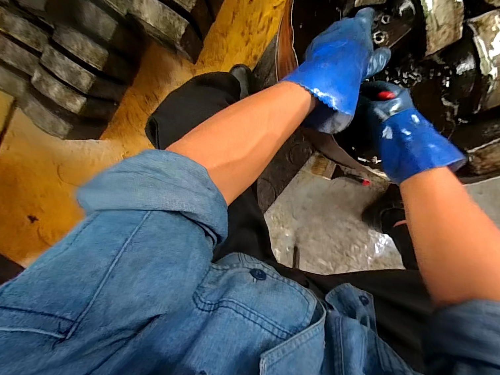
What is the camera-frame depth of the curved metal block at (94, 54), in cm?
68.2
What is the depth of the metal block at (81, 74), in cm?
69.6
